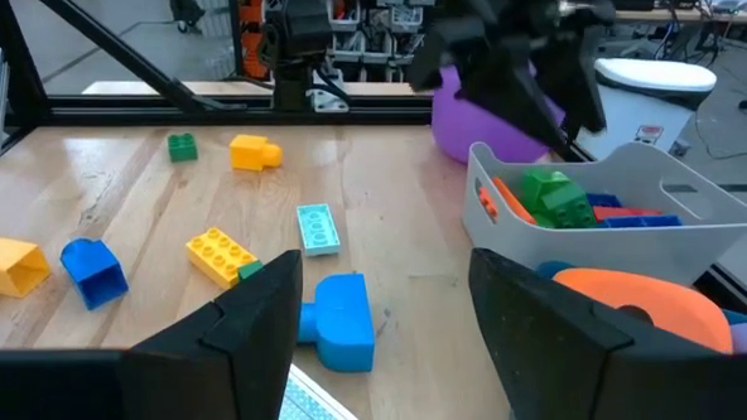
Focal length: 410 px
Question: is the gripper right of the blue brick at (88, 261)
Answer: yes

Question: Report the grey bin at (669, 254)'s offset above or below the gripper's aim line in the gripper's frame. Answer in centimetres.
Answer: down: 9.5 centimetres

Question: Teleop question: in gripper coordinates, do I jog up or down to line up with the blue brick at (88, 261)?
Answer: down

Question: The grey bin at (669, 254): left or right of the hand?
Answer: right

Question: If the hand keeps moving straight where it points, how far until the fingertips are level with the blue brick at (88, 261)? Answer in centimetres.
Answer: about 17.9 centimetres

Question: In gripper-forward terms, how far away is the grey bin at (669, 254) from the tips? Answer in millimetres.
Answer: about 178 millimetres

